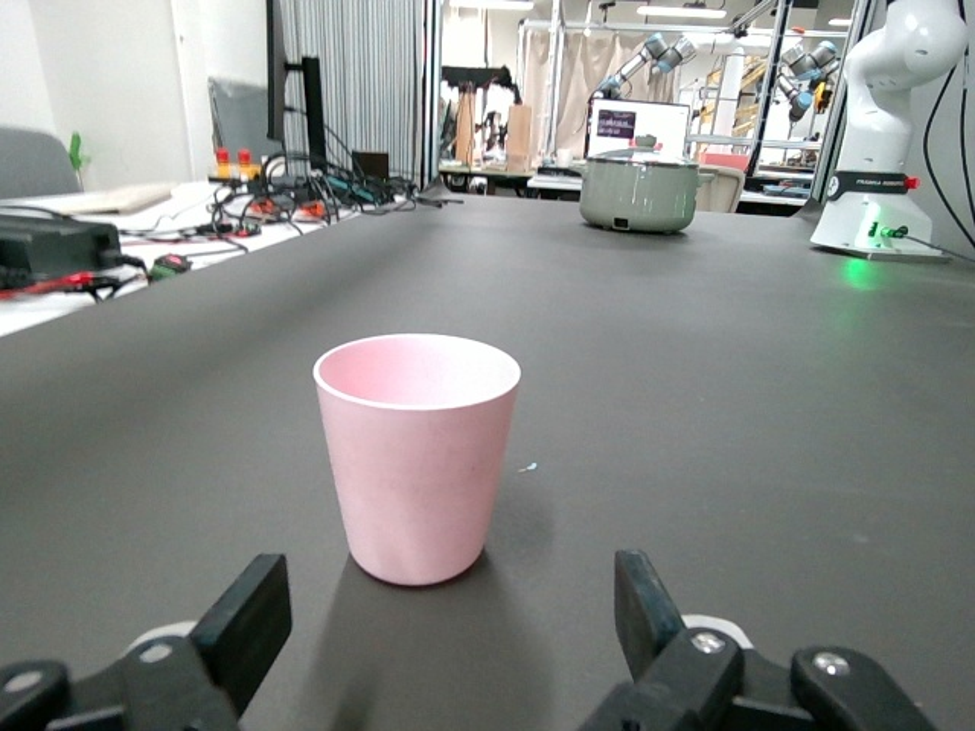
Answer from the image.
[INFO] the pink cup located at [431, 472] actual length: 102 mm
[INFO] the pink cup located at [431, 472] span across: 63 mm
